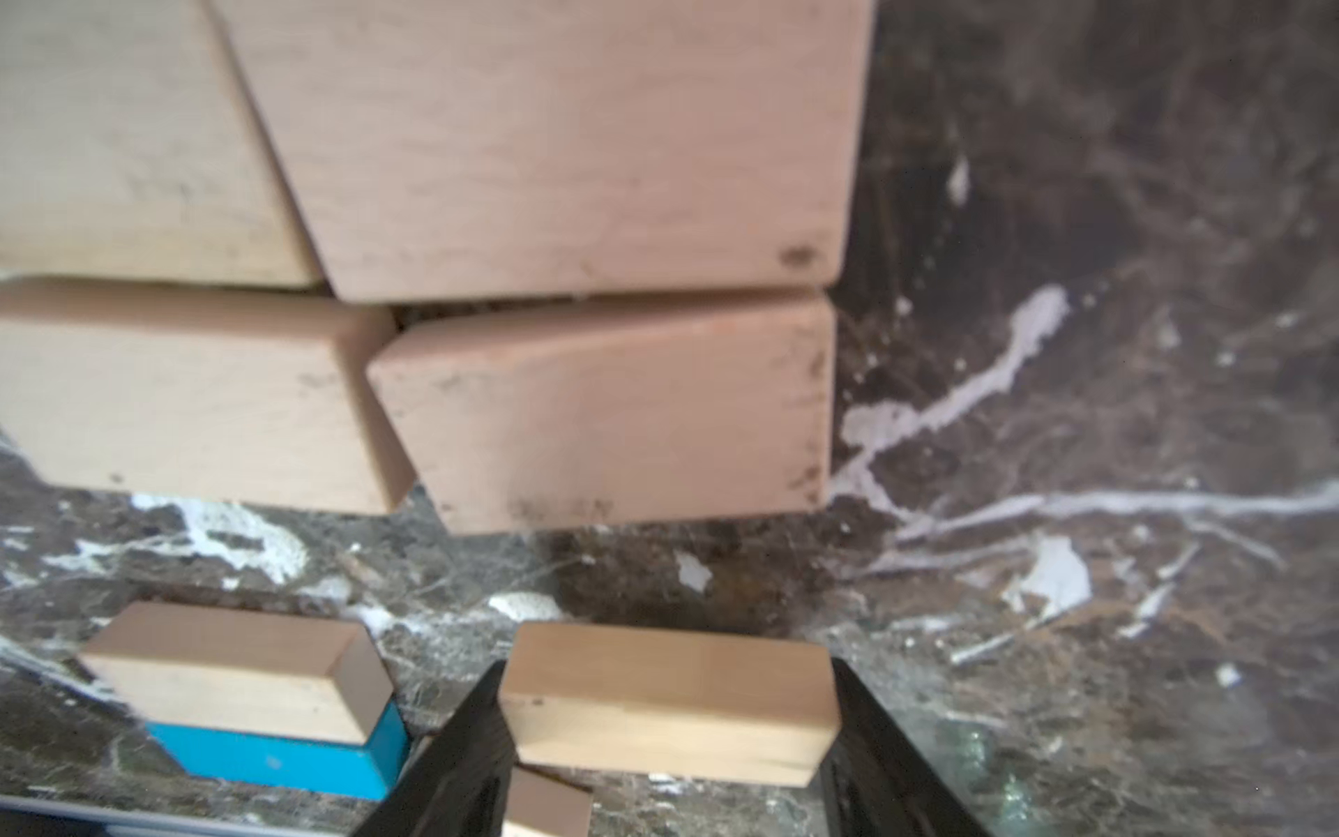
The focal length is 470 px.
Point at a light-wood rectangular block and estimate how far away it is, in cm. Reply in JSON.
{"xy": [202, 667], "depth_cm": 10.6}
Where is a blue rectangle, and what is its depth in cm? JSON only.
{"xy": [216, 754], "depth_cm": 12.9}
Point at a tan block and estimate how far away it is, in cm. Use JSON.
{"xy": [597, 146], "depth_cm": 4.8}
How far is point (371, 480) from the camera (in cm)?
7.3
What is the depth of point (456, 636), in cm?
11.6
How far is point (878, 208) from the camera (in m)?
0.061
